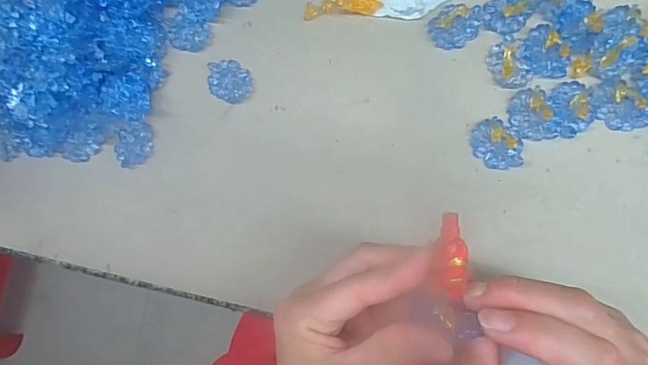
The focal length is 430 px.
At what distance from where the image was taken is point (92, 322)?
1.248 metres

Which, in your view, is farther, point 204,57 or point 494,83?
point 204,57

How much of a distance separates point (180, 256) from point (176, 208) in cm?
3.7

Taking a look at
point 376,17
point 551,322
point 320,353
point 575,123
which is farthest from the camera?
point 376,17

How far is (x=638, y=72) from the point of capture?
290 millimetres

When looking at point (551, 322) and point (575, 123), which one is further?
point (575, 123)

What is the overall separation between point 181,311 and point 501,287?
1.149 metres

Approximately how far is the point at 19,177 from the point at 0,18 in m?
0.129

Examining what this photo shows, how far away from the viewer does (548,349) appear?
0.531 ft

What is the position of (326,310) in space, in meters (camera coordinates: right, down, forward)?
(0.001, 0.062, 0.207)

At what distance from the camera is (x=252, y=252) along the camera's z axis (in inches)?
12.72

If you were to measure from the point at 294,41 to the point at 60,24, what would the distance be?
0.179 metres

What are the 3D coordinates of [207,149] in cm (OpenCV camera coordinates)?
(-9.1, -2.6, 33.3)

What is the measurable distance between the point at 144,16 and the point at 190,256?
189 mm

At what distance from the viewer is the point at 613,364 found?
0.159m

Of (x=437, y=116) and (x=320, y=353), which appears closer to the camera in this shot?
(x=320, y=353)

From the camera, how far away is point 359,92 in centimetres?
32.1

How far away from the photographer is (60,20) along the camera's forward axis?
1.057 ft

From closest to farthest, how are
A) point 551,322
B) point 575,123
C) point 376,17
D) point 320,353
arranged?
1. point 551,322
2. point 320,353
3. point 575,123
4. point 376,17

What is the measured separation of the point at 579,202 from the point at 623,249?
0.134 feet

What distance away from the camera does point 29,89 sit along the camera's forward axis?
320 millimetres

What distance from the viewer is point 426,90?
314mm

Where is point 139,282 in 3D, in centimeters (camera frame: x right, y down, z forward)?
(-14.4, 7.8, 33.1)
